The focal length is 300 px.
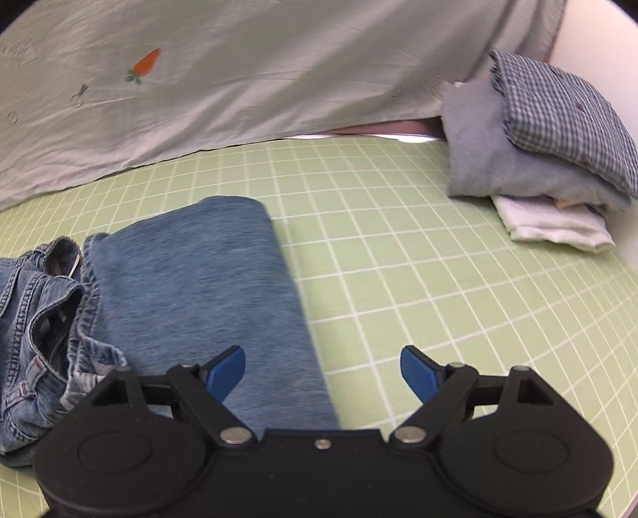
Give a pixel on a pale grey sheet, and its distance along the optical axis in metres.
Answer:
[255, 79], 0.393 metres

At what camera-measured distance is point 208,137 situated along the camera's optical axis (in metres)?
0.43

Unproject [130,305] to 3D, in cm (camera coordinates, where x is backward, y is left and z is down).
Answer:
(-20.4, 15.8, 2.4)

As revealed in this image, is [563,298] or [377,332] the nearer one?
[377,332]

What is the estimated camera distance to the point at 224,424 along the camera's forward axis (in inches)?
2.29

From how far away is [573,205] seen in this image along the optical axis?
32.0 centimetres

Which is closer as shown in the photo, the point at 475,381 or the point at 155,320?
the point at 475,381

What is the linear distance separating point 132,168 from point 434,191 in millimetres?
492

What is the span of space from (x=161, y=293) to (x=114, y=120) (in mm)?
387

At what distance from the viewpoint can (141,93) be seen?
1.123 ft

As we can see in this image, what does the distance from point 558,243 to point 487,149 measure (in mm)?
165

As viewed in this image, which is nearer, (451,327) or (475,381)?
(475,381)

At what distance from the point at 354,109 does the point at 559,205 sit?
37.4 cm

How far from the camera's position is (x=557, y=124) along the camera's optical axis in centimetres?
24.7

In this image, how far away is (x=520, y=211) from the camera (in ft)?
1.09

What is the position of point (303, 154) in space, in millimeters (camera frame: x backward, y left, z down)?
(-438, 33, -192)

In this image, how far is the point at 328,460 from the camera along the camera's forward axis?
0.05 metres

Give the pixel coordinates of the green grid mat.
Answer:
[399, 239]

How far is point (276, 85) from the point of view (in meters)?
0.41
